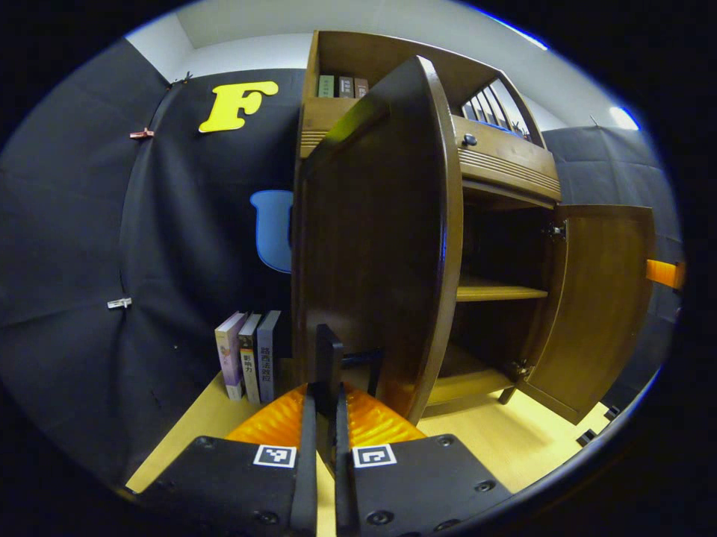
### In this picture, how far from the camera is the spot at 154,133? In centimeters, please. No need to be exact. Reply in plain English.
From the lens, the spot at 154,133 is about 51 centimetres away.

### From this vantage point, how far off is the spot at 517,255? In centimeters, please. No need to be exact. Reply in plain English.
Seen from the camera, the spot at 517,255 lies at a depth of 55 centimetres.

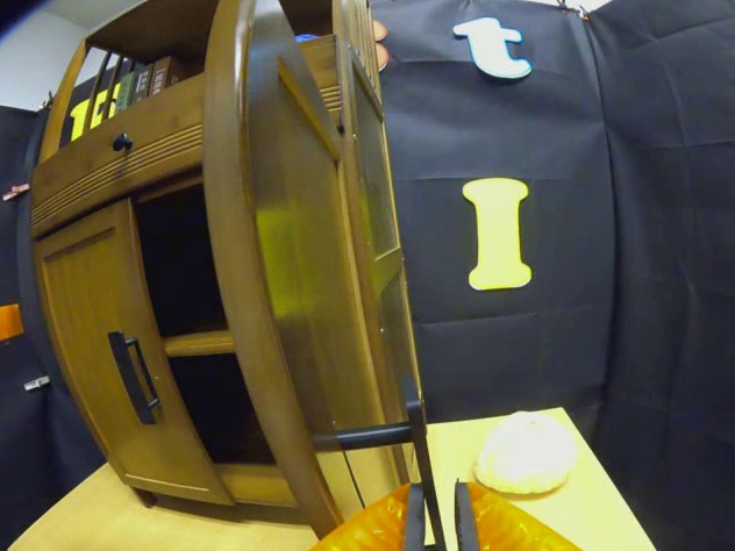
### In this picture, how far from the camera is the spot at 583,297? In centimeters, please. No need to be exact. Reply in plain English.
From the lens, the spot at 583,297 is about 87 centimetres away.

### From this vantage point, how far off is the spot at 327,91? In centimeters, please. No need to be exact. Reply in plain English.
Seen from the camera, the spot at 327,91 lies at a depth of 35 centimetres.

